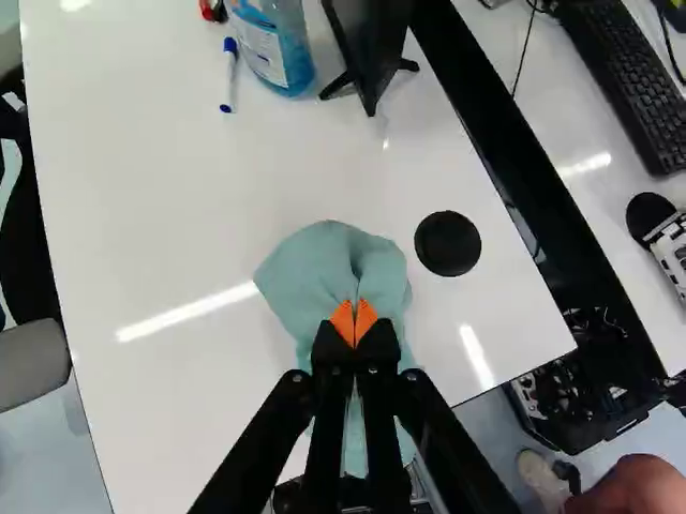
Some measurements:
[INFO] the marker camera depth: 36.4 cm.
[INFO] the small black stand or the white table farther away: The white table.
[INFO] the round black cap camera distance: 33.7 cm.
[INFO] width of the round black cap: 8.9 cm.
